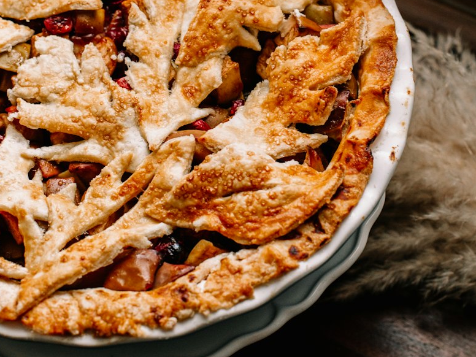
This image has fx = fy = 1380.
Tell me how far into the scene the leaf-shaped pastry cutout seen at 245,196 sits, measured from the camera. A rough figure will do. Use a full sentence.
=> In camera coordinates, the leaf-shaped pastry cutout seen at 245,196 has a depth of 75 centimetres.
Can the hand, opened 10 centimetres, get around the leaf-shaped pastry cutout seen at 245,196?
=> yep
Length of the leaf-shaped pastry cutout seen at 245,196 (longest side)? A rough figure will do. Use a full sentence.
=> The maximum extent of the leaf-shaped pastry cutout seen at 245,196 is roughly 10 centimetres.
